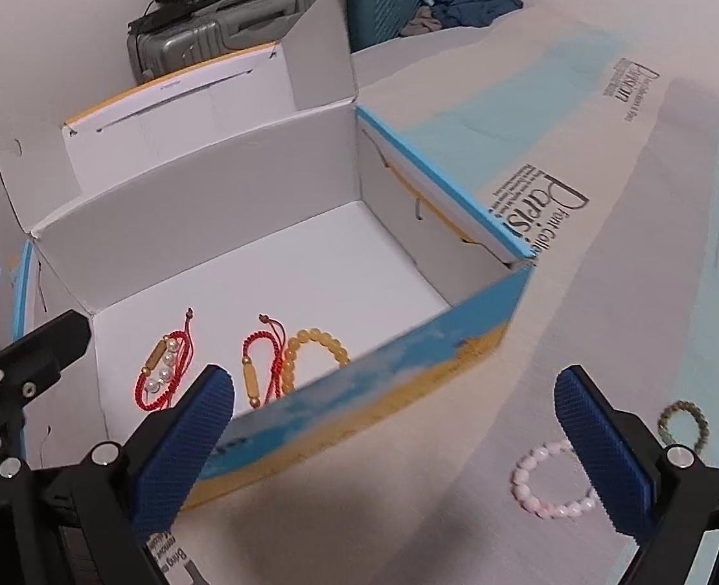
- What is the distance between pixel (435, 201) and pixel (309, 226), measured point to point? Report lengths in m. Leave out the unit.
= 0.167
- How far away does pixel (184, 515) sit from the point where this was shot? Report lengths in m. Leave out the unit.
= 0.247
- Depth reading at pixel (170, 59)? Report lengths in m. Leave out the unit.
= 0.540
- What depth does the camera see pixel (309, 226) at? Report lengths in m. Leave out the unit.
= 0.414
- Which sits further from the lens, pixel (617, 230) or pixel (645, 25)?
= pixel (645, 25)
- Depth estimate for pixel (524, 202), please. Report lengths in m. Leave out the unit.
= 0.442
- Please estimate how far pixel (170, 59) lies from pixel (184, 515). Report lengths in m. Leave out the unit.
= 0.655
